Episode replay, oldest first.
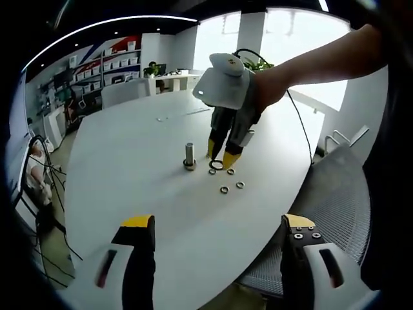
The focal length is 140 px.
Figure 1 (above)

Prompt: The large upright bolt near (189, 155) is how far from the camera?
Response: 320 millimeters

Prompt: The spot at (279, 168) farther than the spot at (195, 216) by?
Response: 137 millimeters

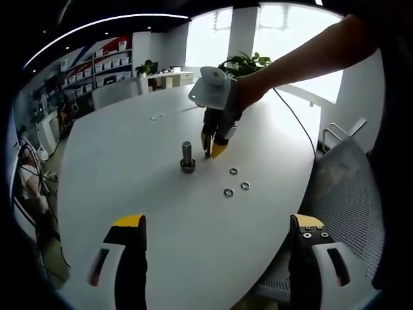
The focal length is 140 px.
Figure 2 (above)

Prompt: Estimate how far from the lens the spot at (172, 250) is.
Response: 169 millimeters

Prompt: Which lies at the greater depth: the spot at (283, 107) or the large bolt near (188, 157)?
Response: the spot at (283, 107)

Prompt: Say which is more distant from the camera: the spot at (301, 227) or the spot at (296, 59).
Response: the spot at (296, 59)

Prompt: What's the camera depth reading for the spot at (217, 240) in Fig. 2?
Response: 191 millimeters

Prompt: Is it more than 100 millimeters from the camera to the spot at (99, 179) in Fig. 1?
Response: yes

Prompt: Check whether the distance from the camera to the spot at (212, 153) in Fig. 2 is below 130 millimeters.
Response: no

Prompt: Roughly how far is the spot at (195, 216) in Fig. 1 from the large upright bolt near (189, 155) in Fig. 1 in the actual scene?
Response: 143 millimeters

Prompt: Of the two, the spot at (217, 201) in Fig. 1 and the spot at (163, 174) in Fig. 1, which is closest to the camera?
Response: the spot at (217, 201) in Fig. 1

